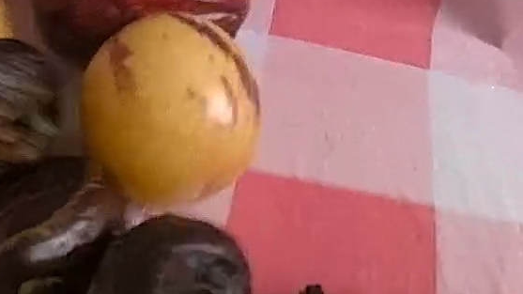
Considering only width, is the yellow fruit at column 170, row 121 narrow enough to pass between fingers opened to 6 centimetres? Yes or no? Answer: Yes
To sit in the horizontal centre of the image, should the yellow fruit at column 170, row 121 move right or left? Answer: Right
